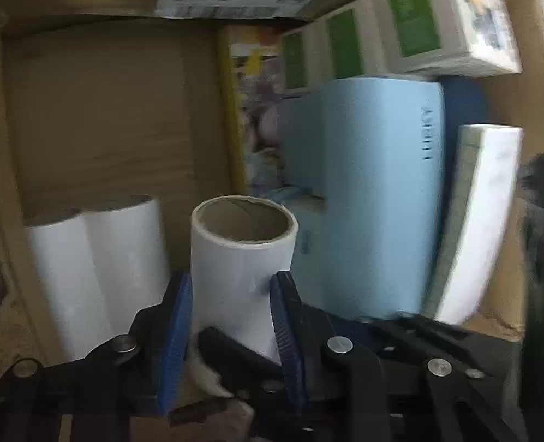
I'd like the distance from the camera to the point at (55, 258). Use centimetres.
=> 16.3 centimetres
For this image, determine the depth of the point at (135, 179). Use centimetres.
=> 21.5 centimetres
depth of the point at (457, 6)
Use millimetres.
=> 108 millimetres
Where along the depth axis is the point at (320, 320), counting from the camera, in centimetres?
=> 9.6 centimetres
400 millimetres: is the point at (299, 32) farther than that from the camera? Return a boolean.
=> false
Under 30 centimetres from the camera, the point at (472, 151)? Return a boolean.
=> true
